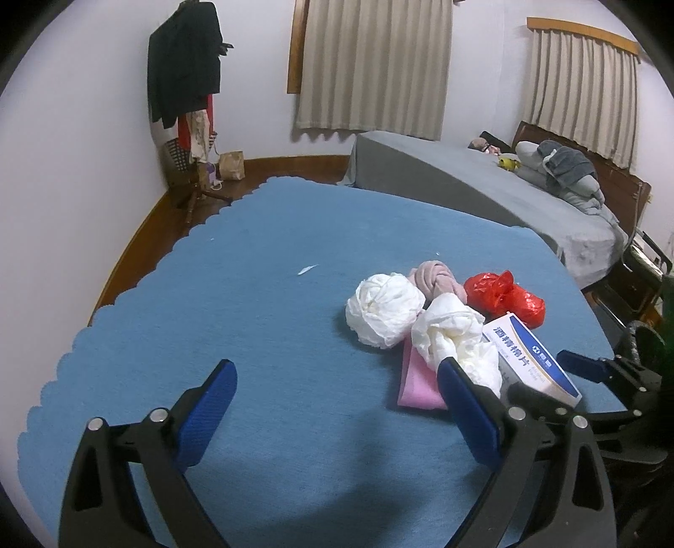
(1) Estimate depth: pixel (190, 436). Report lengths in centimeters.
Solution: 6.3 cm
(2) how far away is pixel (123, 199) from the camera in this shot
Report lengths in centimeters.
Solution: 83.2 cm
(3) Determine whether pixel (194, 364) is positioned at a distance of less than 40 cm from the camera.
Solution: yep
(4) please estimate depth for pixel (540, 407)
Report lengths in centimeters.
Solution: 10.9 cm
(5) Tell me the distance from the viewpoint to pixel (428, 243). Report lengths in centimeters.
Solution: 32.3 cm
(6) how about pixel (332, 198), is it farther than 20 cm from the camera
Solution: yep
